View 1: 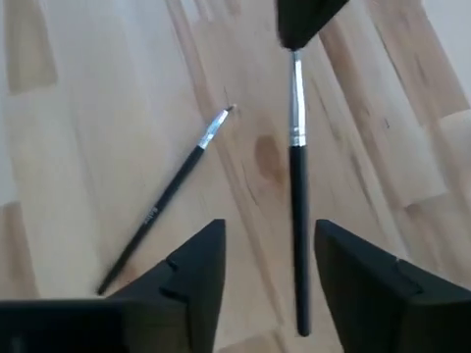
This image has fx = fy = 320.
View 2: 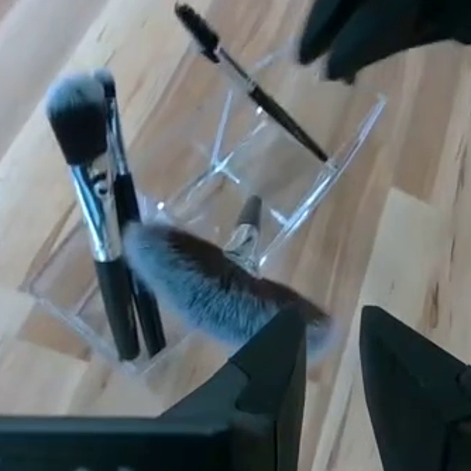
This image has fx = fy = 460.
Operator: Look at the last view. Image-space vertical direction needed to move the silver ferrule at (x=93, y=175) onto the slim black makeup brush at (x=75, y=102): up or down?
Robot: Up
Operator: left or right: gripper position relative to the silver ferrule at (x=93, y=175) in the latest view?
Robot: Right
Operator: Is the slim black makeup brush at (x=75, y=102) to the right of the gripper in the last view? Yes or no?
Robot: No
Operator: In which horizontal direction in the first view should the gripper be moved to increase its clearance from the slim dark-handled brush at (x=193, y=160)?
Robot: Right
